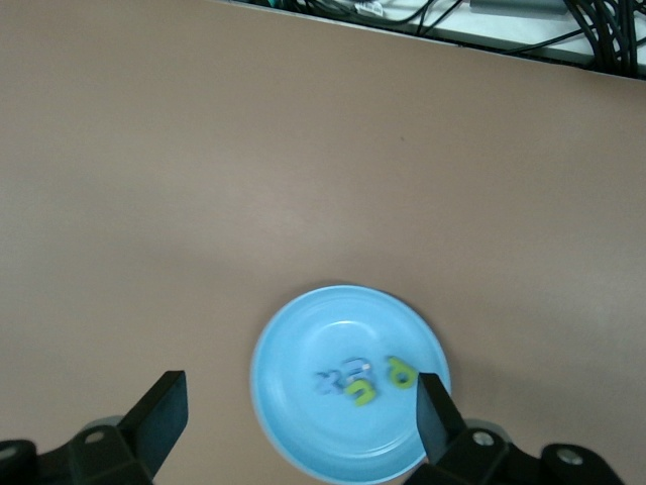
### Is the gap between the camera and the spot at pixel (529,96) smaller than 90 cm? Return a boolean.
true

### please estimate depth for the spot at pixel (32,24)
50.5 cm

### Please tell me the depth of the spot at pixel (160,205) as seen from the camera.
46.3 cm

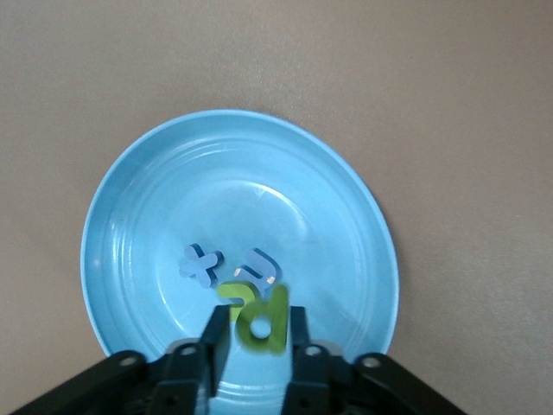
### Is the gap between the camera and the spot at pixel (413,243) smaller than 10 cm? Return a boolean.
false

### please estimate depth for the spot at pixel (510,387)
18.9 cm

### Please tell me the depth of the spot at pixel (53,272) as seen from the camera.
25.6 cm

